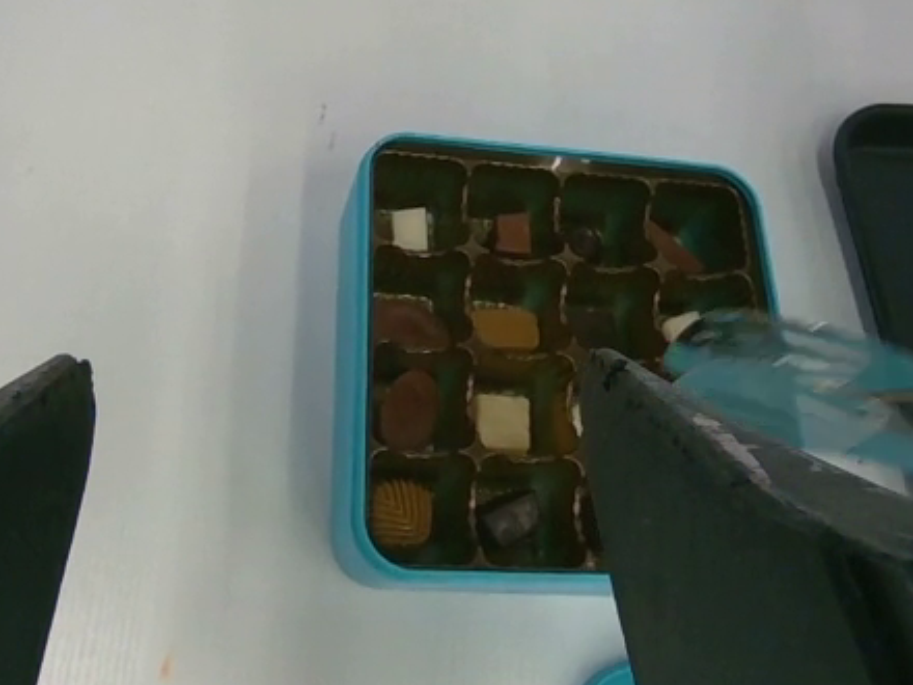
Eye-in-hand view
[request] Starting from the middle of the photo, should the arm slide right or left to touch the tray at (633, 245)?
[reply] Right
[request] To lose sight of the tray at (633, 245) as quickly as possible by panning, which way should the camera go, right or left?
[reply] Left
